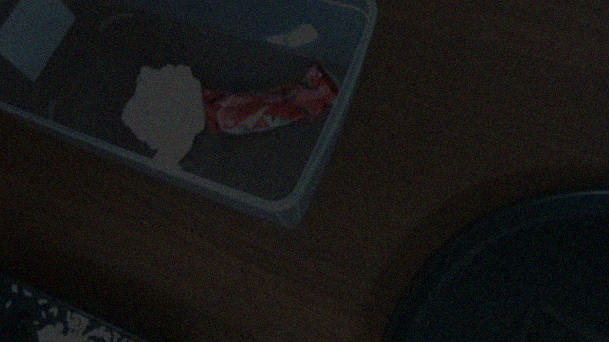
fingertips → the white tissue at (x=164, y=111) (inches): 15
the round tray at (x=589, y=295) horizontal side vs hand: right
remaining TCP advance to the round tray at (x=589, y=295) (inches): 8
